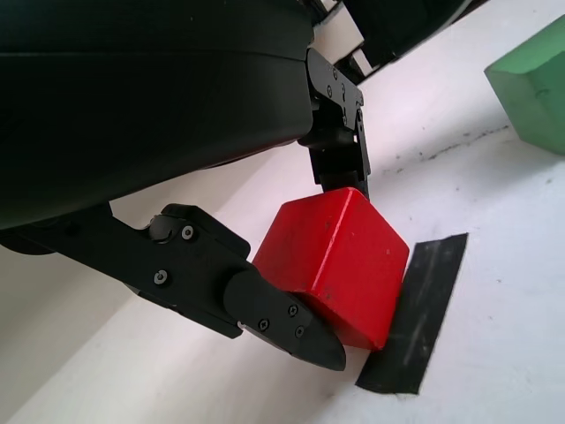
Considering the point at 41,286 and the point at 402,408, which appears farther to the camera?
the point at 41,286

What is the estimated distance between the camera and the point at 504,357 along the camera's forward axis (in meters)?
0.113

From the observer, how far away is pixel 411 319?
143 mm

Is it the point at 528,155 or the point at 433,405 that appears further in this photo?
the point at 528,155

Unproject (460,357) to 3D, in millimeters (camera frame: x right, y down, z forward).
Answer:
(62, 52, 120)

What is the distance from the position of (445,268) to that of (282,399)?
91mm

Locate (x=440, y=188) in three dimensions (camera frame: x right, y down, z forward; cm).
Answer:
(9.3, -1.2, 20.3)

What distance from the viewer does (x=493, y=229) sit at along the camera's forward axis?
6.16 inches

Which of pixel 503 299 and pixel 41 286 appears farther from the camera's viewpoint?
pixel 41 286

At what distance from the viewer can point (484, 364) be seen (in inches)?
4.51

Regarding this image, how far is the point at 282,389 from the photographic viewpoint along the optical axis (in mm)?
152

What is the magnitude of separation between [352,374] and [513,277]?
7.3 cm

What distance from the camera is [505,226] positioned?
15.3 centimetres

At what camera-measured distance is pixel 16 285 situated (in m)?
0.400

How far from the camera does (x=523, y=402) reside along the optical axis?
0.332ft

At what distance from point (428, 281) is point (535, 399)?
0.059 metres

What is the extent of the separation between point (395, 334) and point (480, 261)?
0.158 ft

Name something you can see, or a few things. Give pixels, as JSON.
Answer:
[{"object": "red block", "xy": [340, 257]}]
